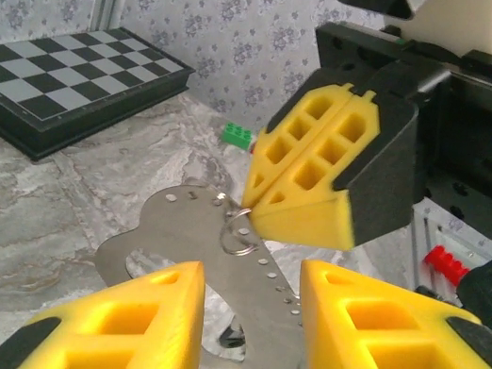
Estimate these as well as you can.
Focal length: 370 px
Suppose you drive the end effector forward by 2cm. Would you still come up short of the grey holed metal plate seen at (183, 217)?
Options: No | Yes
Yes
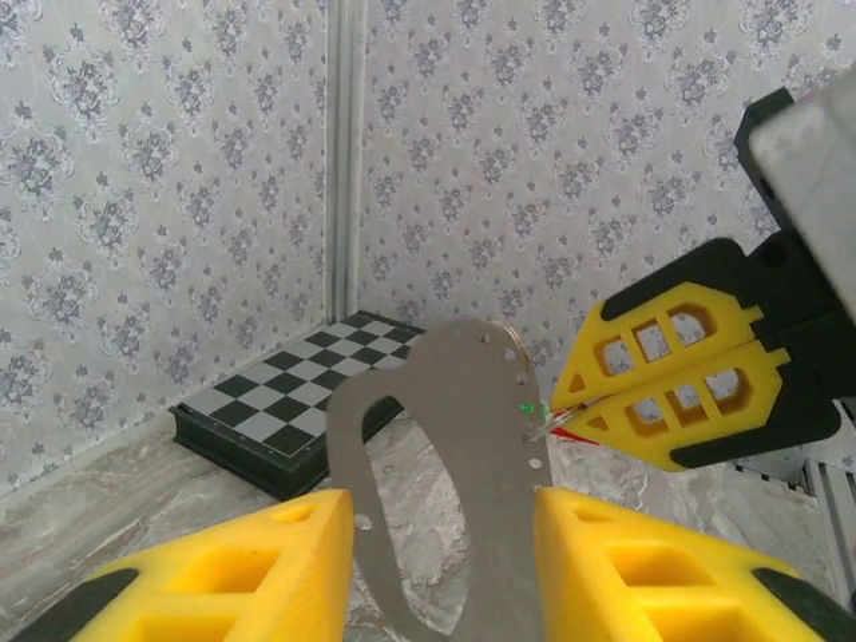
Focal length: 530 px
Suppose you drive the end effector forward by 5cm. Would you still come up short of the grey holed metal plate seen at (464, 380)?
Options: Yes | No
Yes
